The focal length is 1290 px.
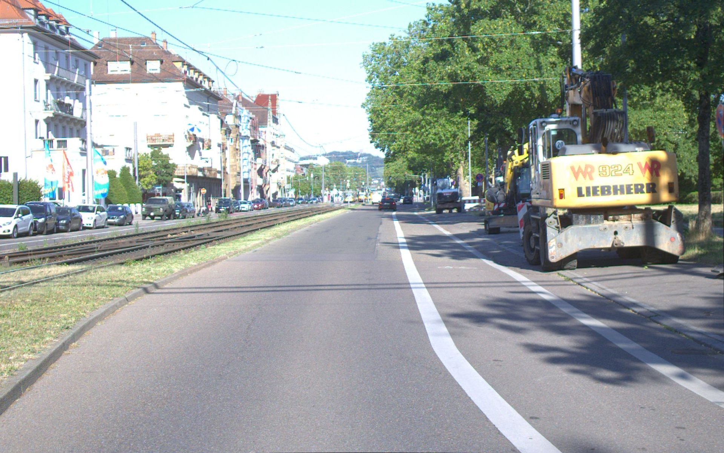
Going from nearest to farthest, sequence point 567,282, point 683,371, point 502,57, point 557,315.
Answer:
point 683,371 → point 557,315 → point 567,282 → point 502,57

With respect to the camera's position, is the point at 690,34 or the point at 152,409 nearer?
the point at 152,409

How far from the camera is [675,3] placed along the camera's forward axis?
28906mm

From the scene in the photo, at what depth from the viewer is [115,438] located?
8424 millimetres

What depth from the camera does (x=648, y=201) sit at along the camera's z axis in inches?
997

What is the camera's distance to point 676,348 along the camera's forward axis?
14.0 m

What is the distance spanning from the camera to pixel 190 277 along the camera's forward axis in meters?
25.2

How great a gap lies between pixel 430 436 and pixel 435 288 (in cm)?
1394

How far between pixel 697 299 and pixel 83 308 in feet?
29.2

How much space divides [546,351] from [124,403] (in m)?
5.25

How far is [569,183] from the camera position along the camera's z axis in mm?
25507

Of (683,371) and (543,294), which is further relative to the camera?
(543,294)

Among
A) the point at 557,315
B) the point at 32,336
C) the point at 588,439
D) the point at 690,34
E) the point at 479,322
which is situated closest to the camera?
the point at 588,439

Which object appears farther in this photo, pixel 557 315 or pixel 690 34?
pixel 690 34

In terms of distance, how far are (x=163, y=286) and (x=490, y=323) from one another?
25.0 feet

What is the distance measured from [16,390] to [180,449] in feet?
7.47

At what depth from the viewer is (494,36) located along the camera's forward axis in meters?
57.7

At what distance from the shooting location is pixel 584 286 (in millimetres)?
23303

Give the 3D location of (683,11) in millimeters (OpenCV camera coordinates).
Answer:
(7184, -4624, 28658)

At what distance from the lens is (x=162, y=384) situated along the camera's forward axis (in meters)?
11.1

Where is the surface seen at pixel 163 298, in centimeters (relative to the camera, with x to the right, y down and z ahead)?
(-308, 119, 2032)

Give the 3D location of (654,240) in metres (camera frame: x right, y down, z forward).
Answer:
(5.90, 0.37, 25.82)

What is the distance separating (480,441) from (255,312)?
32.3 feet
